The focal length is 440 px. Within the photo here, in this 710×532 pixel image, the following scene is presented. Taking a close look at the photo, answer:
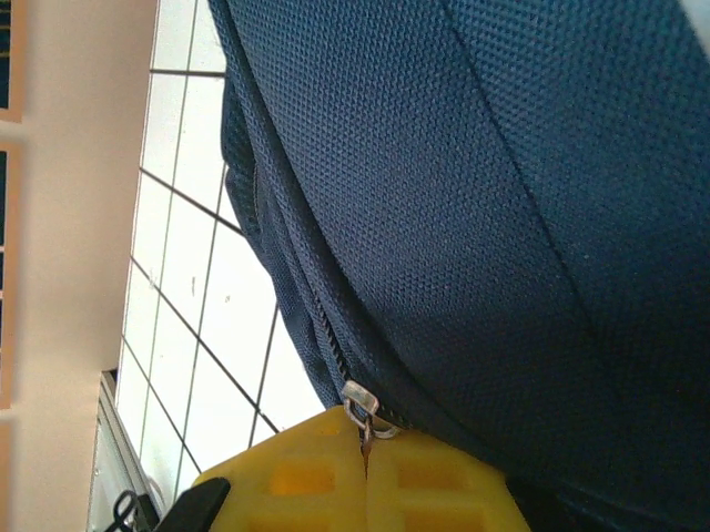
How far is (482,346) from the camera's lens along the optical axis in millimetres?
67

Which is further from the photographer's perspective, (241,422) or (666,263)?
(241,422)

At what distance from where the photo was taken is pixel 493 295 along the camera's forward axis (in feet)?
0.21

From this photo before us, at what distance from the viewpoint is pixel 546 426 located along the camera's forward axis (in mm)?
63

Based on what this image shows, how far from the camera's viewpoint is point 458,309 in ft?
0.23

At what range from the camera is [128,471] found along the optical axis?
1.621 ft

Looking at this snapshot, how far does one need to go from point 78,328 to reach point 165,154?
288 millimetres

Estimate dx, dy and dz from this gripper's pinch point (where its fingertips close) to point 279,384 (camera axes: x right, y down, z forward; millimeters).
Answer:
(-47, 34, 170)

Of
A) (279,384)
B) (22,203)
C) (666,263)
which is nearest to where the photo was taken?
(666,263)

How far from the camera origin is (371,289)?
7.8 centimetres

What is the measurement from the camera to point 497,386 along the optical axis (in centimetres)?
6.6

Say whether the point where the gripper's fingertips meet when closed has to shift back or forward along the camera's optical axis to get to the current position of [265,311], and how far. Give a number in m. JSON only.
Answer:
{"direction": "forward", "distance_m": 0.181}

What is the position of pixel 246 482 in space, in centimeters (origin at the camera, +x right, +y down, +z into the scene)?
(-1.6, 3.1, 6.3)

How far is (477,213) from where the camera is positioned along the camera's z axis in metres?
0.07

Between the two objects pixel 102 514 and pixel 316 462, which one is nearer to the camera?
pixel 316 462

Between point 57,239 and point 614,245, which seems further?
point 57,239

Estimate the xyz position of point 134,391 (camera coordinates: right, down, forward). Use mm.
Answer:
(-245, 135, 485)

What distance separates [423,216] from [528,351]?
0.085ft

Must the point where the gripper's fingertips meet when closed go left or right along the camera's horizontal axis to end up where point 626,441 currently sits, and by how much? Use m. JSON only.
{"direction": "right", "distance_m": 0.035}

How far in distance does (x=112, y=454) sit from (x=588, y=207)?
64.1 centimetres

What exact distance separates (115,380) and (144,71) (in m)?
0.39

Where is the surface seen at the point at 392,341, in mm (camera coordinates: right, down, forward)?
(7, 12, 77)

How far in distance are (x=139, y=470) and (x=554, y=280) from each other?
531 mm

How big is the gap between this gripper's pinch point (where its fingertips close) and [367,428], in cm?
1.7

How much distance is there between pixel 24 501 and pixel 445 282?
77.1 centimetres

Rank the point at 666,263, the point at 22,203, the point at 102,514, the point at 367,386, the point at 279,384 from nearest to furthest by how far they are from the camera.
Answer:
the point at 666,263 → the point at 367,386 → the point at 279,384 → the point at 22,203 → the point at 102,514

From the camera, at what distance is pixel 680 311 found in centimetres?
5.3
